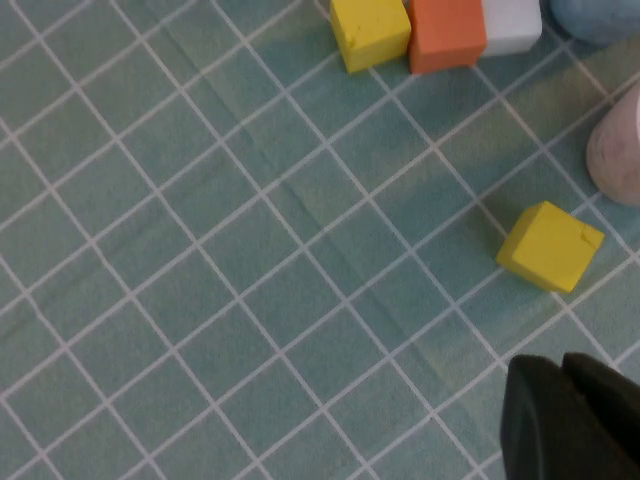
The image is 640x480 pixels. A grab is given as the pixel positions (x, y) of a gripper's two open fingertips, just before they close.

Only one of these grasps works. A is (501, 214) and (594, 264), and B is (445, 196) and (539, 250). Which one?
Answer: A

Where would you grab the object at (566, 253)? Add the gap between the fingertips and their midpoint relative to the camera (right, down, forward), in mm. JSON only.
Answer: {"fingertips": [[492, 224], [588, 280]], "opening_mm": 63, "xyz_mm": [129, 2, 361]}

